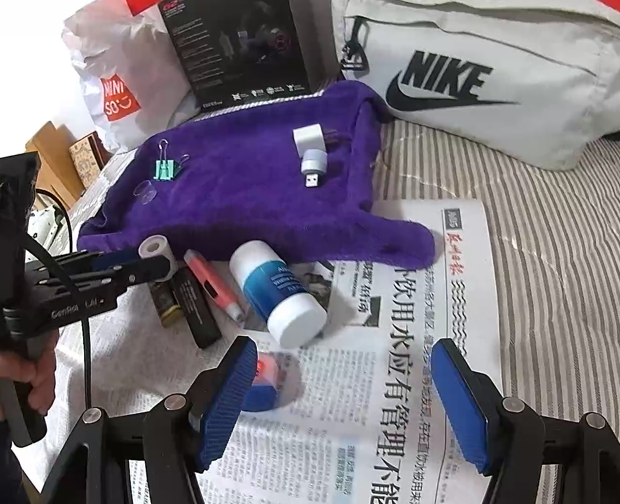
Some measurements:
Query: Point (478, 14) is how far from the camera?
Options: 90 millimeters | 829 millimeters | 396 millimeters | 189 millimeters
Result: 189 millimeters
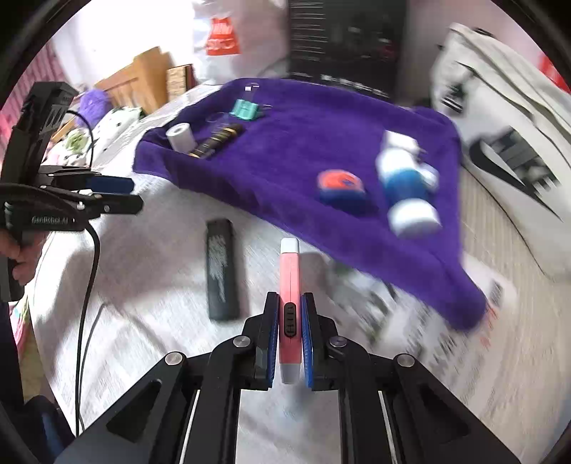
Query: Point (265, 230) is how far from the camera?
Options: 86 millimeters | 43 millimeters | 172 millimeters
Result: 172 millimeters
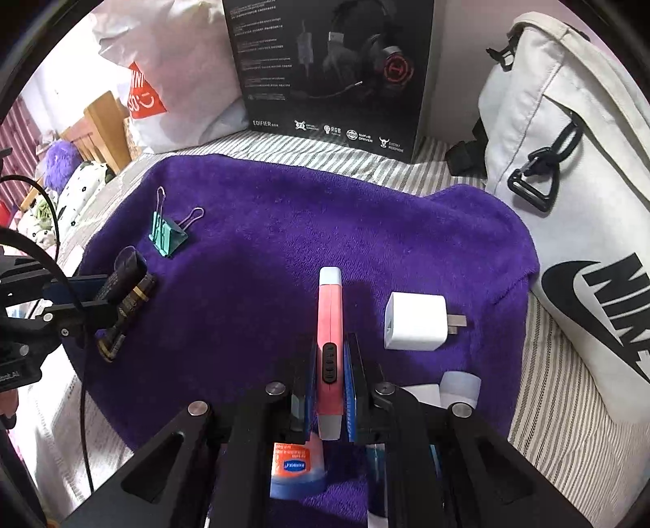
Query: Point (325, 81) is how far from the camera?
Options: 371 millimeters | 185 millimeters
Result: 185 millimeters
